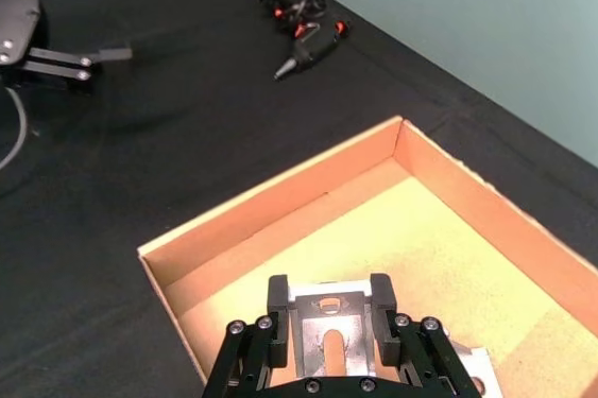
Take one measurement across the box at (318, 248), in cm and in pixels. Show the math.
Physical size ≈ 24.2 cm
Opposite edges: (157, 238), (593, 267)
Size in pixels = √((593 - 157)² + (267 - 238)²) = 437 px
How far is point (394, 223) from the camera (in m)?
0.290
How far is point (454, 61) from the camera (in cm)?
75.3
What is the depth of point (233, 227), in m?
0.259
